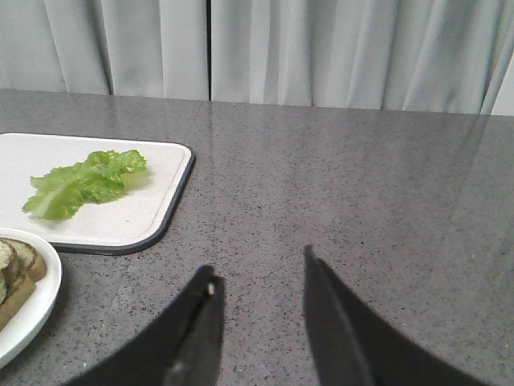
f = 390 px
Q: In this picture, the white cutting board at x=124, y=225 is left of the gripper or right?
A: left
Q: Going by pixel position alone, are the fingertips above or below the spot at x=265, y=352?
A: Above.
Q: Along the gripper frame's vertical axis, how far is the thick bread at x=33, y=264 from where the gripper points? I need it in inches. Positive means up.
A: -4.7
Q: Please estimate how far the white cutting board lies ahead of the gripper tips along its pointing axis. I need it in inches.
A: 11.3
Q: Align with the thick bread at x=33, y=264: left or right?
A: left
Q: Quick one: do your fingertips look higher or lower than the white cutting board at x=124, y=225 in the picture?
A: Lower.
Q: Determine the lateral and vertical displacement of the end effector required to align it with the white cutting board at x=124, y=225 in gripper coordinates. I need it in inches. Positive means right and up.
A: -5.7, -4.8
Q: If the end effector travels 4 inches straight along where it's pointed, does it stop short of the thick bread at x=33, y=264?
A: Yes.
